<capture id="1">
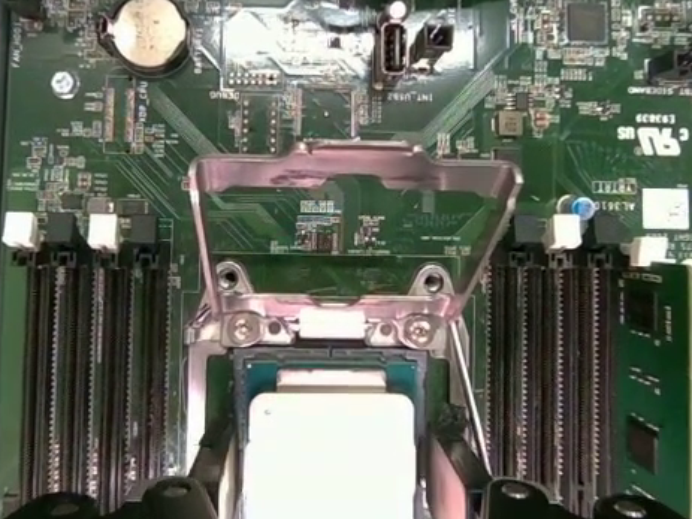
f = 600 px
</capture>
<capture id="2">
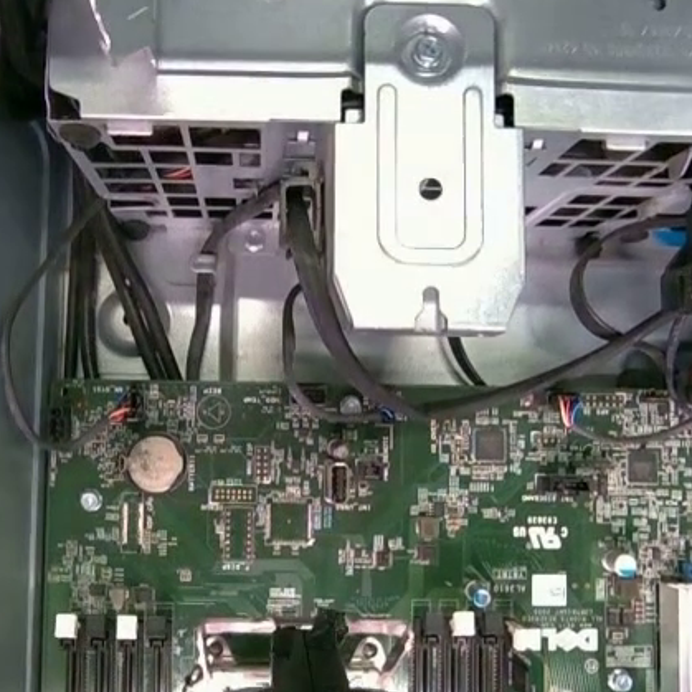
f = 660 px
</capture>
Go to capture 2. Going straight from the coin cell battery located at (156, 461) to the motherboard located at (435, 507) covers 10.4 centimeters.
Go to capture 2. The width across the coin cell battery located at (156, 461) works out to 2.1 centimeters.
